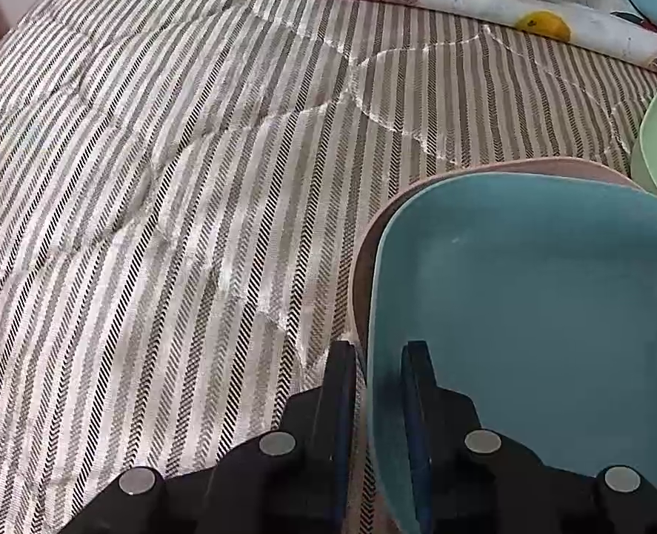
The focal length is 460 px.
The surface at (635, 306) appears at a camera distance of 15 cm.
The vector from the surface at (625, 477) to the surface at (40, 131) has a length of 26 cm.
The straight-line distance between the surface at (635, 306) and the surface at (135, 296) is 19 cm.
The segment joining the surface at (398, 509) and the surface at (189, 175) has a length of 15 cm.
